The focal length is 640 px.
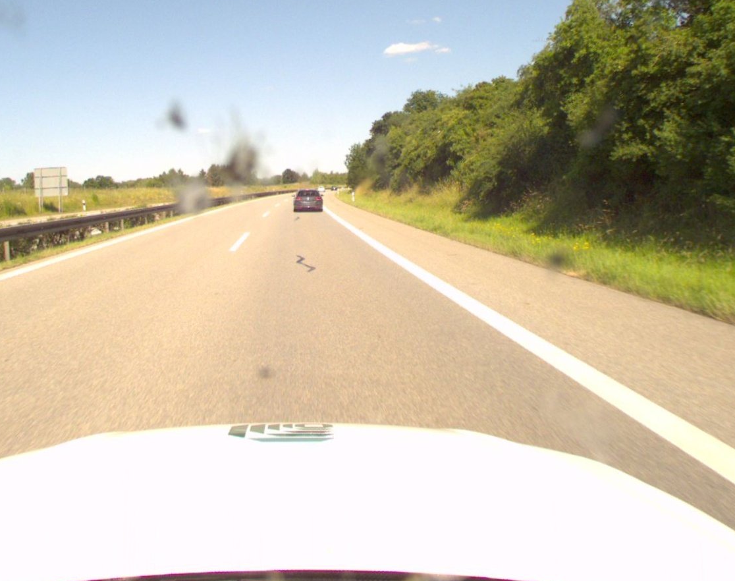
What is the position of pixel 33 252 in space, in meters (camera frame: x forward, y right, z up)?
(13.15, -7.37, 0.75)

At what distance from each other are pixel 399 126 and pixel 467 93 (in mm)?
33278

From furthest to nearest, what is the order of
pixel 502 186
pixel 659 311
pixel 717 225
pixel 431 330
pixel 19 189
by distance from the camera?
1. pixel 19 189
2. pixel 502 186
3. pixel 717 225
4. pixel 659 311
5. pixel 431 330

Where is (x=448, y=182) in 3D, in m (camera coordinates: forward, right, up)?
(40.37, 4.78, 6.71)

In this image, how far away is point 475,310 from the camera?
27.0 ft

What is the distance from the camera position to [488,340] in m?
6.70

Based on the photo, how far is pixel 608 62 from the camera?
62.1ft

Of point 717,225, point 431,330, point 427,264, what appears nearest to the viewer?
point 431,330

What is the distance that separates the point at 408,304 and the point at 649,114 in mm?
10160

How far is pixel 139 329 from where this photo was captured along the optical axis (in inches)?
266

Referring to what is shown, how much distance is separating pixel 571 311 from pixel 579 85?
44.4 feet

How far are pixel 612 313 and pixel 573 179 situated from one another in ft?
49.4

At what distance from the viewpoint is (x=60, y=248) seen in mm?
15108

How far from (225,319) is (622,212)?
44.4 ft

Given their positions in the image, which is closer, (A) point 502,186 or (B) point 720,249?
(B) point 720,249

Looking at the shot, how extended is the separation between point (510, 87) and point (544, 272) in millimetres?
27287

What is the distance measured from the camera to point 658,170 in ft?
49.9

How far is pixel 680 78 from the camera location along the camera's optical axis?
14876mm

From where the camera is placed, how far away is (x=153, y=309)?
7.82m

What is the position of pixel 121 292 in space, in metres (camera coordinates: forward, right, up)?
(9.14, -3.67, -0.04)

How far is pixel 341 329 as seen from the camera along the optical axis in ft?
23.2

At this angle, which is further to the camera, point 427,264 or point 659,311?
point 427,264
